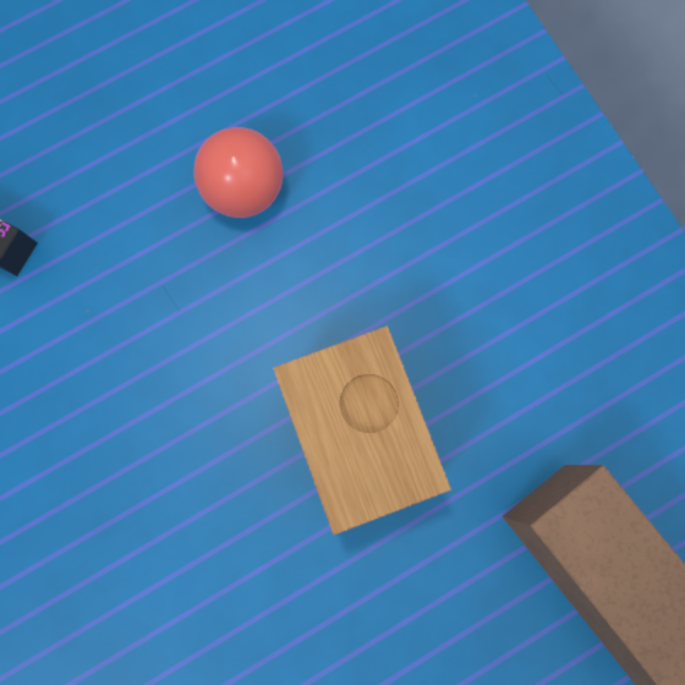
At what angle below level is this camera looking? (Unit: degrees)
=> 81
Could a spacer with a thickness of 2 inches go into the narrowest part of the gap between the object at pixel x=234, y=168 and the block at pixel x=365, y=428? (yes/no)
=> yes
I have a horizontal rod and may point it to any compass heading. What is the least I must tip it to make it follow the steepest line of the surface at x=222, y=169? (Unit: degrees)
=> 22
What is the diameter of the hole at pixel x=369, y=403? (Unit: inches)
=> 1
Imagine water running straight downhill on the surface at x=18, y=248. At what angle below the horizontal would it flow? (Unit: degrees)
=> 90
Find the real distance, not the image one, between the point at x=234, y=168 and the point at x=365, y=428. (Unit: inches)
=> 6
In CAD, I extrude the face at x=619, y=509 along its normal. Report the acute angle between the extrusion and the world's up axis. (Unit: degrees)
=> 0
